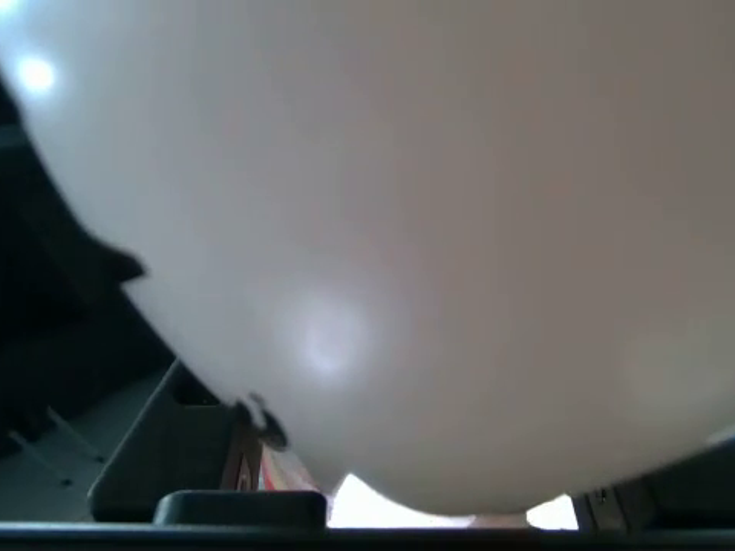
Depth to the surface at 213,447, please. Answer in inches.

roughly 2.9 inches

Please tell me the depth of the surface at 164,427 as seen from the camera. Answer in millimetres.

roughly 76 millimetres

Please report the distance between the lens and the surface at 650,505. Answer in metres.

roughly 0.067 metres

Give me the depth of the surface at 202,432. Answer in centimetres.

roughly 7.6 centimetres

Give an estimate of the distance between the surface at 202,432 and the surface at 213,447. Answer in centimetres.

roughly 0.3 centimetres

